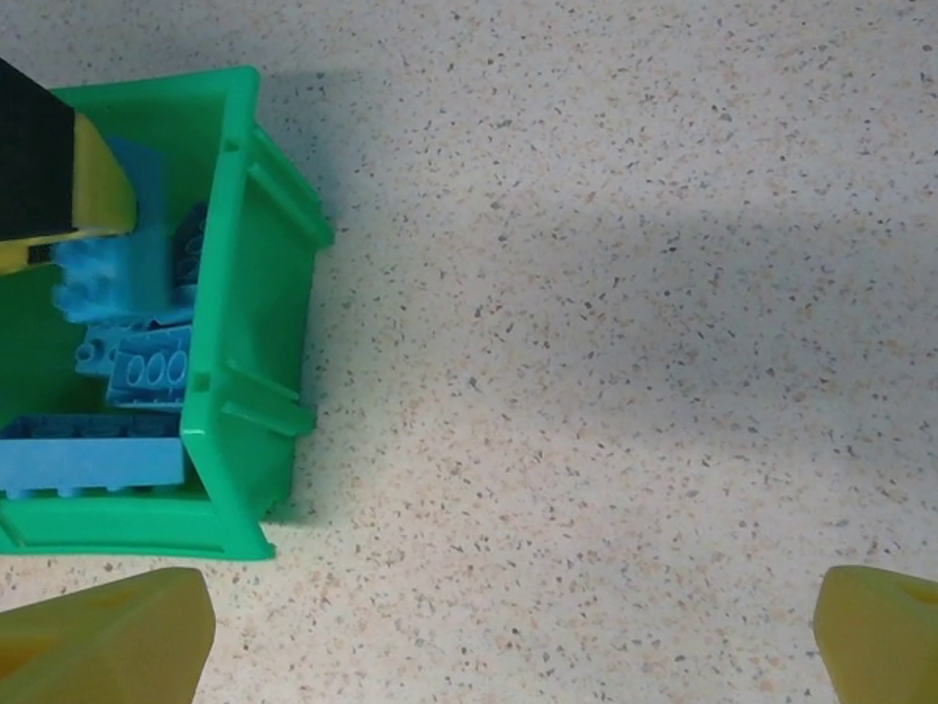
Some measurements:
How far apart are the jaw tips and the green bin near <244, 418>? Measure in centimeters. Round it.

My estimate: 15cm.

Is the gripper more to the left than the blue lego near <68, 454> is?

no

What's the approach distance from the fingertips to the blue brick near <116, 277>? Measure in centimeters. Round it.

Looks like 14cm.

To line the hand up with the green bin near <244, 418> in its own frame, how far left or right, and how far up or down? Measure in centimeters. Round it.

Shift 9cm left and 4cm down.

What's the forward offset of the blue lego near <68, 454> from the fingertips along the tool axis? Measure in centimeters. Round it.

About 12cm, forward only.

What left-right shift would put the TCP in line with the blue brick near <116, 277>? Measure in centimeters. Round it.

14cm left, more or less.

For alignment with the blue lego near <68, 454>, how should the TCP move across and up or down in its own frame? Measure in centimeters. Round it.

Shift 16cm left and 5cm down.

